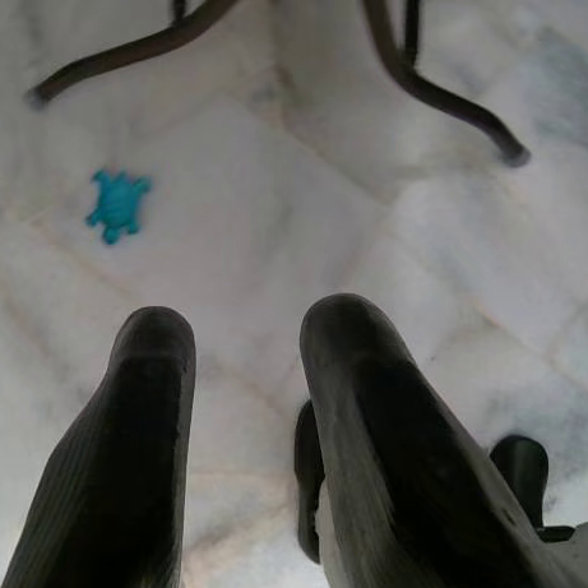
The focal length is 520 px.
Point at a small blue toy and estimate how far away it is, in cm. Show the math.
Pixel: (123, 190)
Opposite edges: (106, 242), (124, 173)
Apparent span = sqrt((124 - 106)**2 + (242 - 173)**2) = 71 px
Real span ~ 9.0 cm
Distance from the camera = focal length * real span / apparent span = 520 * 9.0 / 71 = 65.9 cm
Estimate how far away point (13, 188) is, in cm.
66.9
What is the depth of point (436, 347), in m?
0.661
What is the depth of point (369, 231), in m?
0.670
